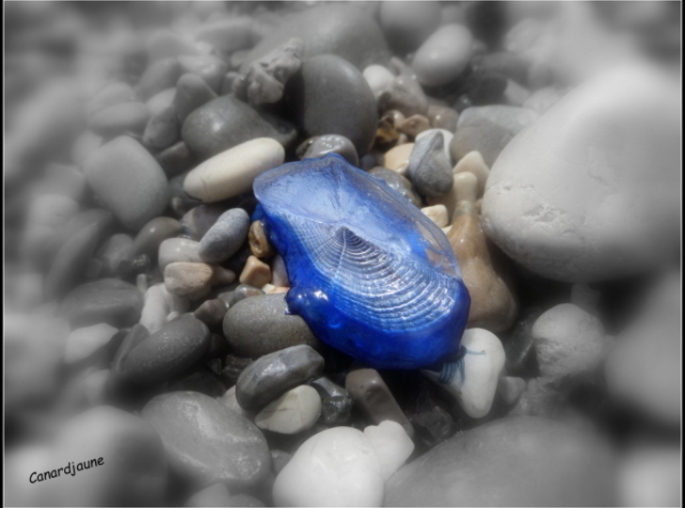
d(the smooth rounded stone at [591, 182], the flat oval pebble at [209, 439]): 8.7 cm
depth of the pebble at [511, 469]: 9.8 cm
the smooth rounded stone at [591, 182] depth from viewpoint: 11.4 cm
farther from camera (the flat oval pebble at [209, 439] vs pixel [220, 85]): Pixel [220, 85]
